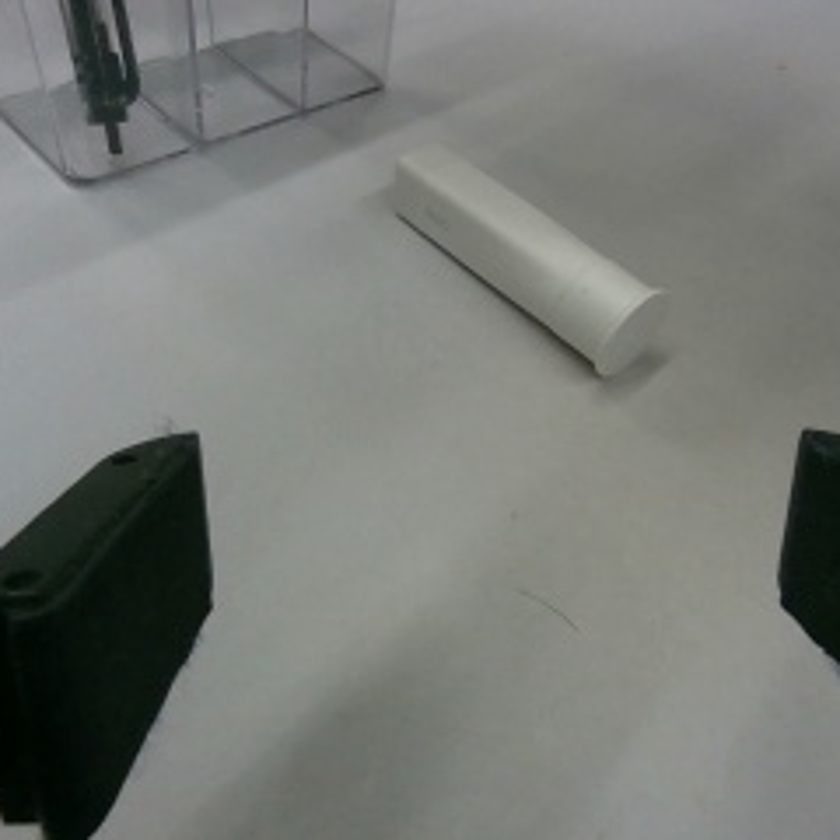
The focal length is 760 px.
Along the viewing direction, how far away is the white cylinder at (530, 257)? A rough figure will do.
Depth: 20 cm.
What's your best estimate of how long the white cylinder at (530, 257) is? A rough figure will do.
My estimate is 9 cm.
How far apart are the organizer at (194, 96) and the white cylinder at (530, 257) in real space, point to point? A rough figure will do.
Roughly 12 cm in a straight line.
